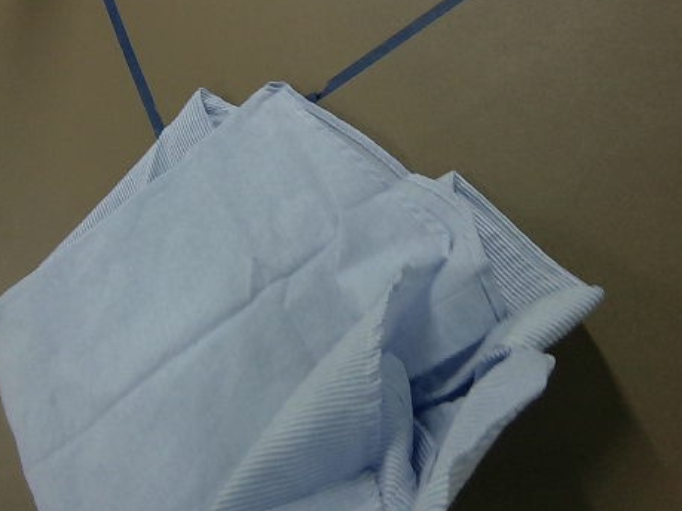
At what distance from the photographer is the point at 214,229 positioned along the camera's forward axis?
19.10 inches

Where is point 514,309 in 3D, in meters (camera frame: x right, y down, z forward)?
(0.094, 0.029, 0.375)

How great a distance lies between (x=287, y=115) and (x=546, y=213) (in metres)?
0.192

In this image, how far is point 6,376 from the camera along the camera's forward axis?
0.539m

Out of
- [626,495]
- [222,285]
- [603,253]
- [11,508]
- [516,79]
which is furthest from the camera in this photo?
[11,508]

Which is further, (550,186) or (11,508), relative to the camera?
(11,508)

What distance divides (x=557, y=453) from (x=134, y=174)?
0.363 meters

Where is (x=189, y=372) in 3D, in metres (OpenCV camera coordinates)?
(-0.101, 0.078, 0.463)

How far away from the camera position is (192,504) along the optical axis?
44.1cm

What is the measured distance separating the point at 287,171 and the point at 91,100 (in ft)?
0.756

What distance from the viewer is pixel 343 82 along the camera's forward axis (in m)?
0.486

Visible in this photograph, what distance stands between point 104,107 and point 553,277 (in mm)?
402

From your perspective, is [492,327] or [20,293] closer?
[492,327]

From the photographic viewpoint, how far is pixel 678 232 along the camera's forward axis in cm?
37.2

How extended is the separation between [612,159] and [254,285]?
0.236 metres

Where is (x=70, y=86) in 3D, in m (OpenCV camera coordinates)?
(-0.242, -0.151, 0.606)

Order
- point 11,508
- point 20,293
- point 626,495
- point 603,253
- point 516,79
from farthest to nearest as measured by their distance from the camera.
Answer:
1. point 20,293
2. point 11,508
3. point 516,79
4. point 603,253
5. point 626,495

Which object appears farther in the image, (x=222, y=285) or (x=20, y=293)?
(x=20, y=293)

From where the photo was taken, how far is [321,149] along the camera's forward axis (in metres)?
0.461

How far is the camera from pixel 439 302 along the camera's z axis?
383mm

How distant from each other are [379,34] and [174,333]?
255 millimetres

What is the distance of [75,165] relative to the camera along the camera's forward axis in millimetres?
576

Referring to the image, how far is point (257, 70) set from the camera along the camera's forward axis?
52.1 centimetres
